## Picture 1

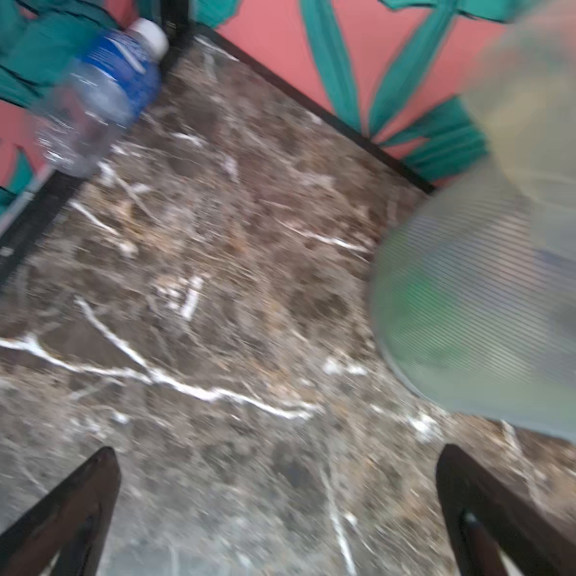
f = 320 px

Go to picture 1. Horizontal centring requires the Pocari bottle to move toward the right.
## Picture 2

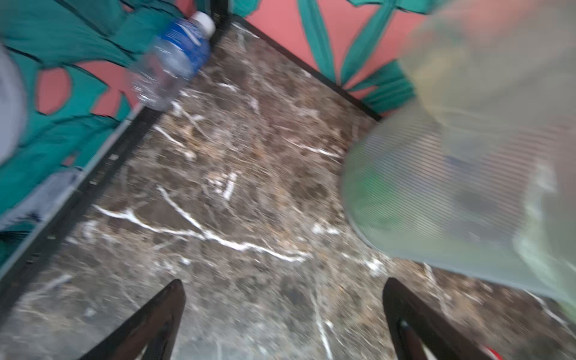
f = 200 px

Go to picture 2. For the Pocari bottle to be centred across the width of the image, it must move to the right.
